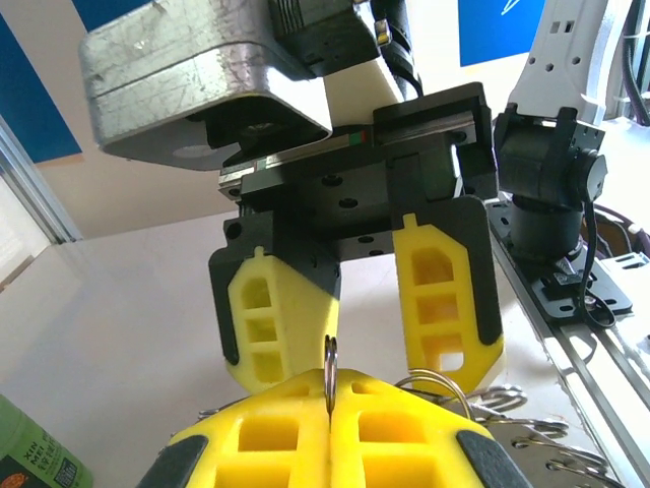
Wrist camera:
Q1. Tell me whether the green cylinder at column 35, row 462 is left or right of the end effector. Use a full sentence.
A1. In the photo, the green cylinder at column 35, row 462 is found to the left of the gripper.

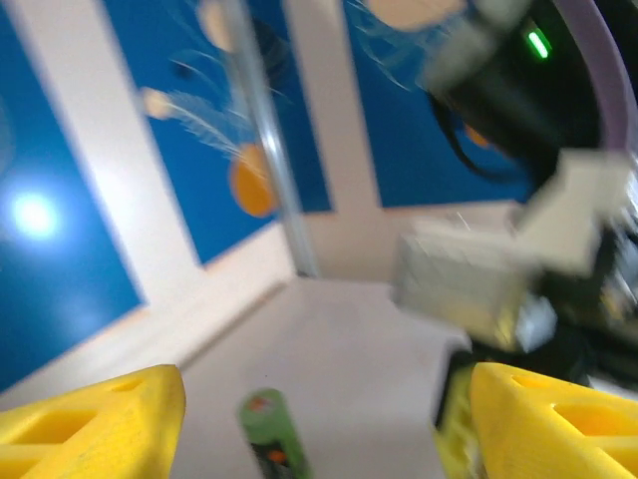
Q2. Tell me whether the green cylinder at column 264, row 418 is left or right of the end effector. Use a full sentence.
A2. In the photo, the green cylinder at column 264, row 418 is found to the left of the gripper.

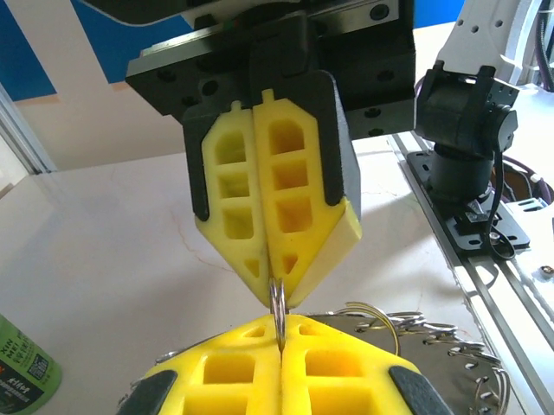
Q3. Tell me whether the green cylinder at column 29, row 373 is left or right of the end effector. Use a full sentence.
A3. In the photo, the green cylinder at column 29, row 373 is found to the left of the gripper.

